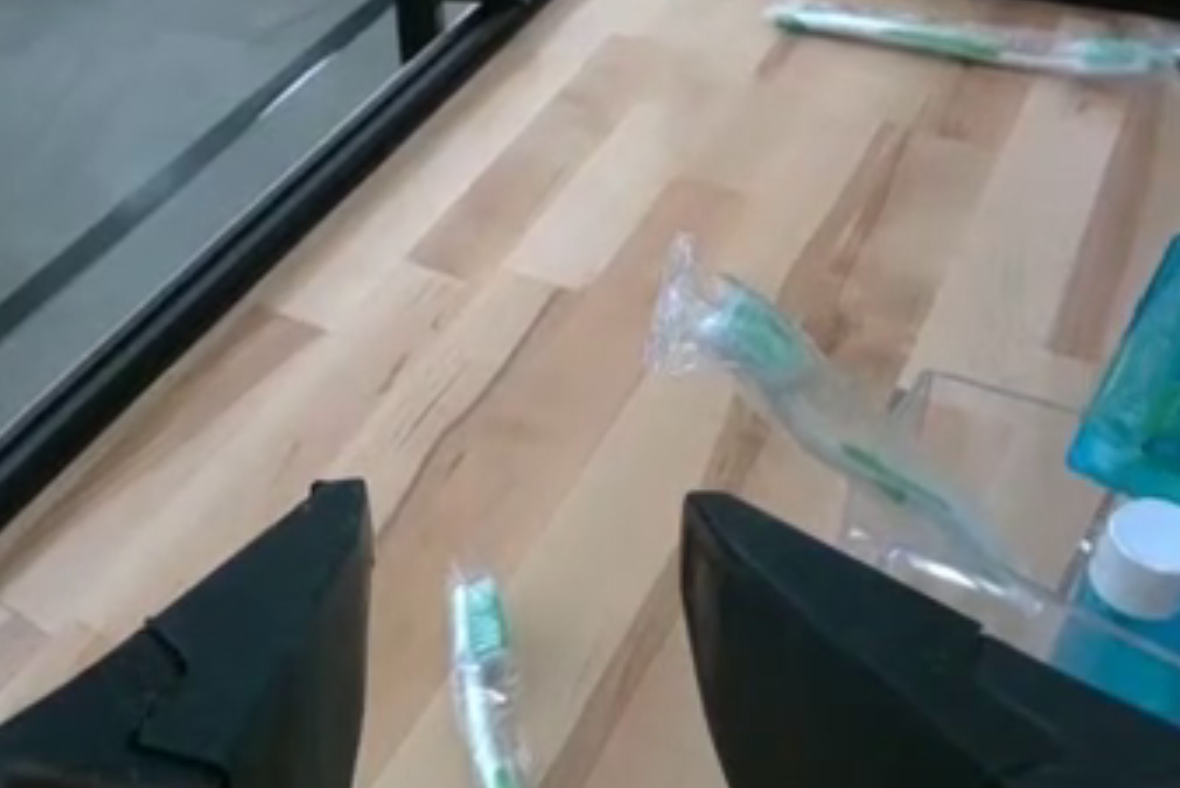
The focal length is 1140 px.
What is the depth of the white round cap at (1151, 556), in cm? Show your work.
Real size ≈ 2.8 cm
Edge pixels: (1125, 610), (1176, 507)
Apparent size = √((1176 − 1125)² + (610 − 507)²) = 115 px
Depth = focal length × real size ÷ apparent size = 1140 × 2.8 ÷ 115 = 27.8 cm
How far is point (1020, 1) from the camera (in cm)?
61.9
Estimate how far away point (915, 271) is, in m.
0.48
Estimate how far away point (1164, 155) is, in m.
0.51
